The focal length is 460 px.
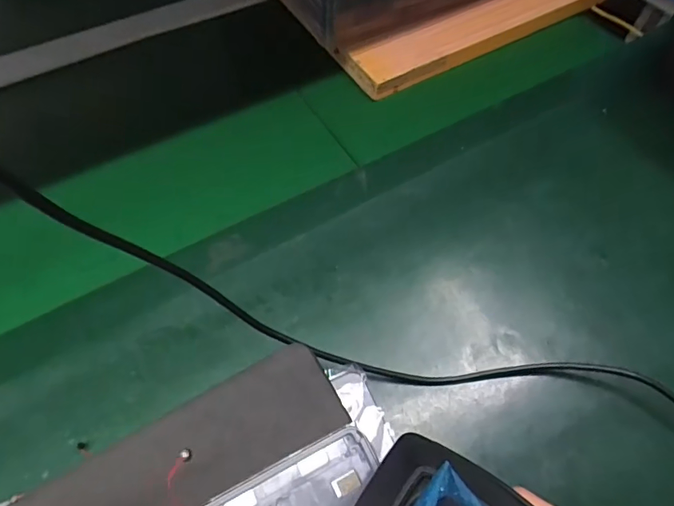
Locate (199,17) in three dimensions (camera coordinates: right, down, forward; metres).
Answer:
(-0.165, -0.281, 0.539)

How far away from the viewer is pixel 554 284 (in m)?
0.381

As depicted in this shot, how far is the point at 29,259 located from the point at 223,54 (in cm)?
32.7

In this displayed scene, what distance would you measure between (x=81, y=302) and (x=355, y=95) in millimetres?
329

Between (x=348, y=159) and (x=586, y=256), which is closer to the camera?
(x=586, y=256)

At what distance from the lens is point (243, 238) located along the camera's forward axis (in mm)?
383

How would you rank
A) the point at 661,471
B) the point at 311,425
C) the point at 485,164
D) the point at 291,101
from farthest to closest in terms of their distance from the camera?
the point at 291,101 > the point at 485,164 > the point at 661,471 > the point at 311,425

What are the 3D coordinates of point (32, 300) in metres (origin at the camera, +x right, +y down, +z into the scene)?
(-0.248, 0.038, 0.369)

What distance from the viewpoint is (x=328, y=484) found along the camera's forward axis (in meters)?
0.217

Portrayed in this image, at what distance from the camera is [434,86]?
484 millimetres

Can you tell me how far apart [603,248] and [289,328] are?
271 mm

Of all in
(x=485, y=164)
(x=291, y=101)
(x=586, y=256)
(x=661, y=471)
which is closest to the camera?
(x=661, y=471)

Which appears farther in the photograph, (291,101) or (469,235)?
(291,101)

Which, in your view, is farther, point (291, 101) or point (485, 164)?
point (291, 101)

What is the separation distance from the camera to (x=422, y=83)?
0.487 m

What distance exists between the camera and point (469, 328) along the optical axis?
14.02 inches

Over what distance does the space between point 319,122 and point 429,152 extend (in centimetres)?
11.6

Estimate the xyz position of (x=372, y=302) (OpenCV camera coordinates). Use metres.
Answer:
(0.028, 0.038, 0.360)

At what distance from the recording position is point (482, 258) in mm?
385

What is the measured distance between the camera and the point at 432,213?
0.405m

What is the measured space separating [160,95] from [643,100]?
54.1cm

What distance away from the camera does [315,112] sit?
47.4 cm

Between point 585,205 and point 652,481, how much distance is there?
0.214m
